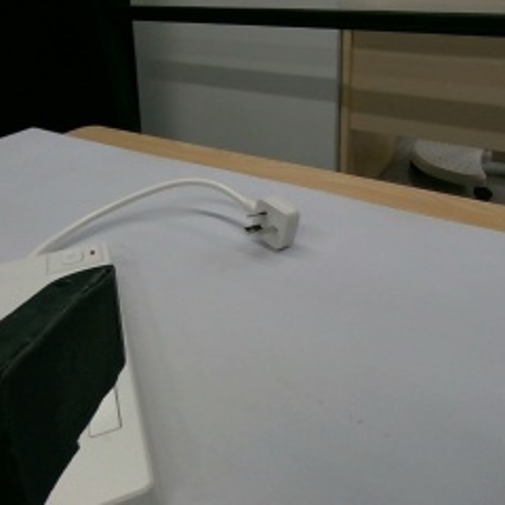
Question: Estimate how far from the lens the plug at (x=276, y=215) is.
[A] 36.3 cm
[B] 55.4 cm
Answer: A

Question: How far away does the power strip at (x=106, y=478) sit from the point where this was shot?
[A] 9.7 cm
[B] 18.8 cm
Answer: B

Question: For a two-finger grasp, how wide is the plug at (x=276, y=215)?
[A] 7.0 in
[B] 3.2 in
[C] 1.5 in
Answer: C

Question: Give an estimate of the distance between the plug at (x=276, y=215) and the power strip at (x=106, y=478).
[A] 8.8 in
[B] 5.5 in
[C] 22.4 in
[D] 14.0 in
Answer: A

